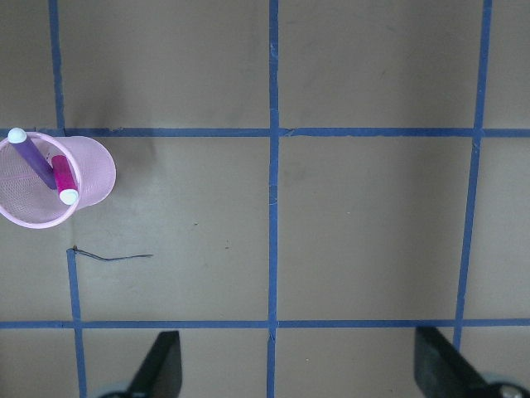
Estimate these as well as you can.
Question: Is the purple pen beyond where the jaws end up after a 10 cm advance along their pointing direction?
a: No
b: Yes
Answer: b

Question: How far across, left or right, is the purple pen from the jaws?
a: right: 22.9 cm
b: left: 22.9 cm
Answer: b

